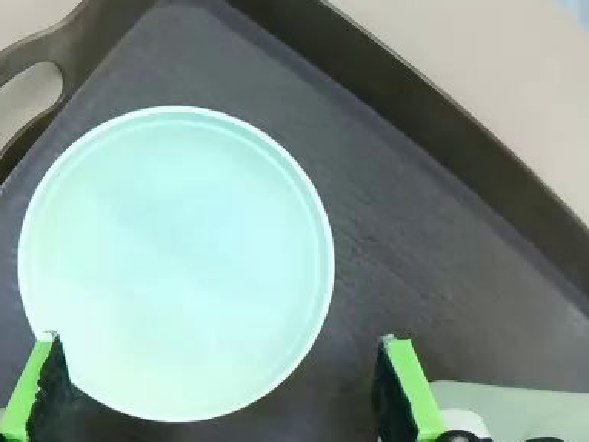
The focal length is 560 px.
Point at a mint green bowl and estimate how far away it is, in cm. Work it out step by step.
Position in the image: (179, 257)
Edge pixels: (79, 139), (275, 387)
Span in pixels = sqrt((275 - 79)**2 + (387 - 139)**2) = 316 px
Real span ~ 11.2 cm
Depth = focal length * real span / span in pixels = 560 * 11.2 / 316 = 19.8 cm
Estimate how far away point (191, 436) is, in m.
0.230
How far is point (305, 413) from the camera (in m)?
0.238
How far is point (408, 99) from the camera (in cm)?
25.7
